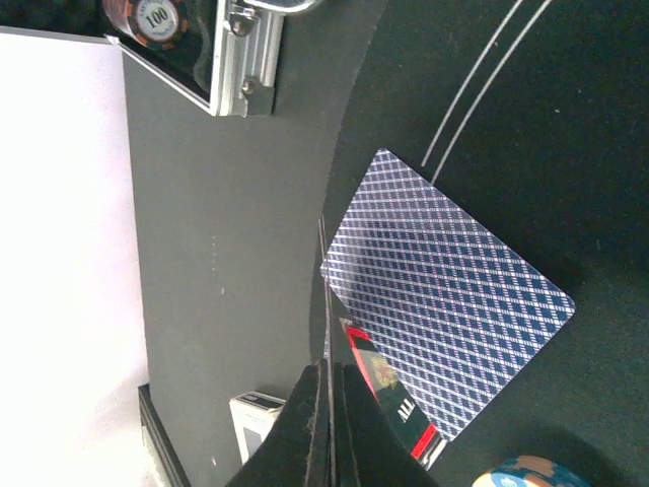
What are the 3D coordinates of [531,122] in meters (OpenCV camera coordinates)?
(0.056, -0.032, 0.104)

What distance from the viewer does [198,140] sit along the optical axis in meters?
0.300

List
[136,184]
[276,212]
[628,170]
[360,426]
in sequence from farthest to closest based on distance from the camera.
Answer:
[136,184] → [276,212] → [628,170] → [360,426]

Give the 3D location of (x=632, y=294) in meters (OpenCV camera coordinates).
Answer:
(0.073, 0.012, 0.092)

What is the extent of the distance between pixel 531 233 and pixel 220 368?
0.289 m

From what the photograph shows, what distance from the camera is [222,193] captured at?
0.911 feet

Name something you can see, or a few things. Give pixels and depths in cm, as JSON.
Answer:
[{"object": "red marker", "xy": [390, 390], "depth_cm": 14.9}, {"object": "dealt card", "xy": [446, 305], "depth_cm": 12.6}]

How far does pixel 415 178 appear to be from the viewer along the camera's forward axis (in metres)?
0.135

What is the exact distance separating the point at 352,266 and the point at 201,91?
127 mm

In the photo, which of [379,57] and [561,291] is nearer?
[561,291]

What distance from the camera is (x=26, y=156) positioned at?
18.56 inches

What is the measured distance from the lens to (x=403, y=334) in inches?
5.55

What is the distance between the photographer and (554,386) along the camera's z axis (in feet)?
0.360

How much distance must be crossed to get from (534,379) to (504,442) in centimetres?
2.6

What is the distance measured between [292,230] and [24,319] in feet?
1.711

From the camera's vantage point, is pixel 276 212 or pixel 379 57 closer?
pixel 379 57

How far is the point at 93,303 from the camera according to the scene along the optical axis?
0.585m

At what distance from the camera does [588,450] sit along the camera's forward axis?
0.105m
